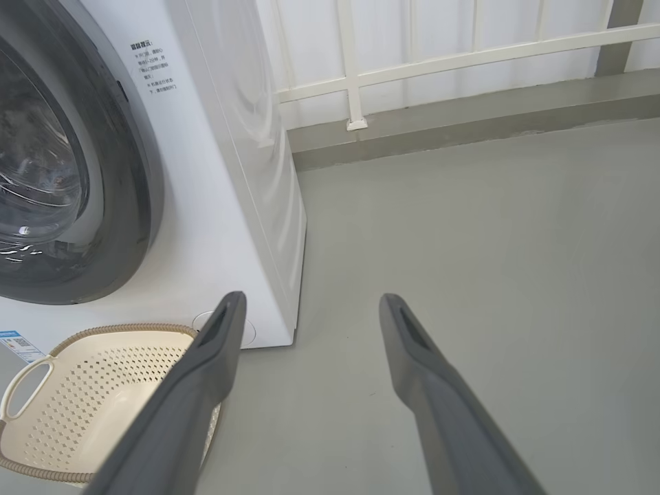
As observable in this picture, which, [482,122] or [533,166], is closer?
[533,166]

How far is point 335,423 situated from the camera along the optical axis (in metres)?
0.47

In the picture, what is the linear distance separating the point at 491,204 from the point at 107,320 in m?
0.83

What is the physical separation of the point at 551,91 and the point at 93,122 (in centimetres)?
127.7

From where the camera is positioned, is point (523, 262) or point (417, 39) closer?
point (523, 262)

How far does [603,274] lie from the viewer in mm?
599

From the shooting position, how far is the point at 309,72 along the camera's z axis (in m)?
1.04

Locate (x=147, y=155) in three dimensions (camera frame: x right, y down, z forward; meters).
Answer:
(-0.188, -0.096, 0.331)

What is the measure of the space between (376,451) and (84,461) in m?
0.46

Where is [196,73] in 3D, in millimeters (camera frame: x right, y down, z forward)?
(-134, -176, 325)

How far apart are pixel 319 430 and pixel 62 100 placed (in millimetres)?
493

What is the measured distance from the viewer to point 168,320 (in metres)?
0.53

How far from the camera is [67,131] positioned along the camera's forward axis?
0.31 meters

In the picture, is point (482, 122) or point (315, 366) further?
point (482, 122)

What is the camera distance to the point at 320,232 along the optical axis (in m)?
0.84

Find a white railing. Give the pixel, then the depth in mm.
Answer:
(480,52), 1020 mm

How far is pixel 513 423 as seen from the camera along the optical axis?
0.44 metres

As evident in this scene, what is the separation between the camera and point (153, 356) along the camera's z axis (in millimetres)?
541
